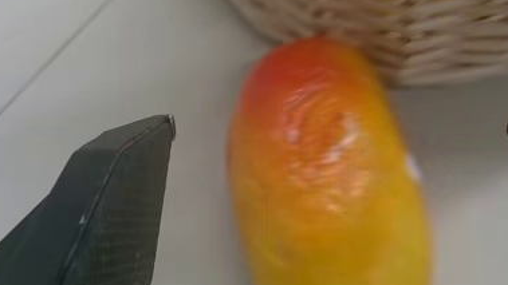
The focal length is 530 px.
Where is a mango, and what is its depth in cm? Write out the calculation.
Location: (331, 213)
Opposite edges: (244, 245), (422, 196)
Span in pixels = sqrt((422 - 244)^2 + (245 - 196)^2) = 185 px
True span: about 5.4 cm
Depth = focal length * true span / span in pixels = 530 * 5.4 / 185 = 15.5 cm
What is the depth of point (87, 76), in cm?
24.0
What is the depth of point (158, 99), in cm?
22.8
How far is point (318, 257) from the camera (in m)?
0.14
